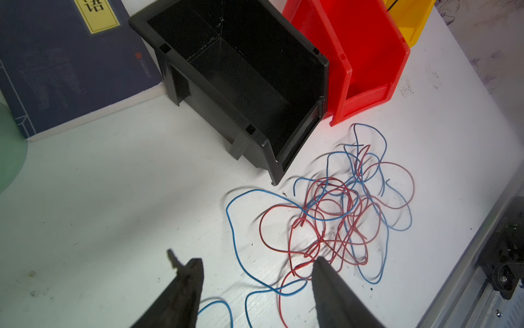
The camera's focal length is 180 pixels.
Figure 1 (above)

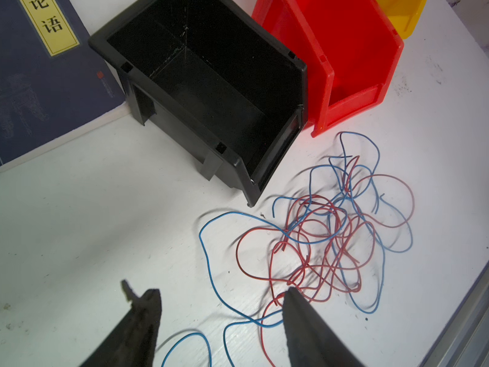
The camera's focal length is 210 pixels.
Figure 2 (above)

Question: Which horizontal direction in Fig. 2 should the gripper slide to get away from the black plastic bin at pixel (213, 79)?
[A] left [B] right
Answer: B

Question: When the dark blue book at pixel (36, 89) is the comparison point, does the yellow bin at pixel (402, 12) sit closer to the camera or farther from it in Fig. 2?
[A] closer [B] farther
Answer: B

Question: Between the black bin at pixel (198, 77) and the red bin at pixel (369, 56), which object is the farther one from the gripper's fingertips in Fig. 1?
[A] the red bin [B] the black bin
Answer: A

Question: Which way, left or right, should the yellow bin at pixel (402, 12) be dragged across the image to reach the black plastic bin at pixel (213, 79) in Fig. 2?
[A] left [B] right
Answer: A

